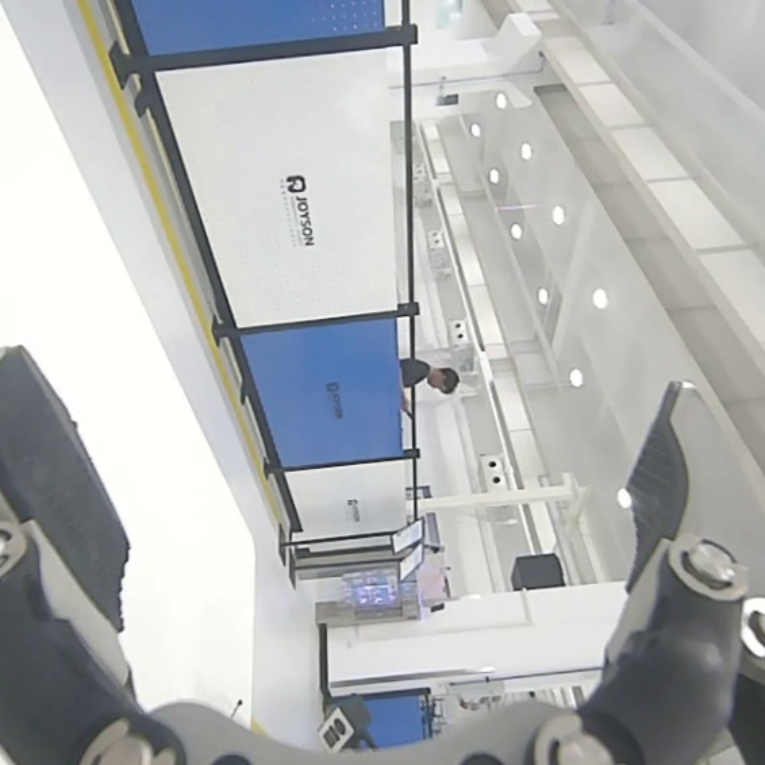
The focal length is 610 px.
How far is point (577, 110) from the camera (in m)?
5.43
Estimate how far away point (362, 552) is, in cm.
403.9
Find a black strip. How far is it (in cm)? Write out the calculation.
Position in the image: (387, 38)
Opposite edges: (126, 67), (417, 34)
Apparent size = √((417 - 126)² + (67 - 34)²) = 293 px
Actual size ≈ 102.6 cm
Distance from the camera = focal length × actual size / apparent size = 610 × 102.6 / 293 = 213.6 cm
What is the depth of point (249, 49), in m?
2.13
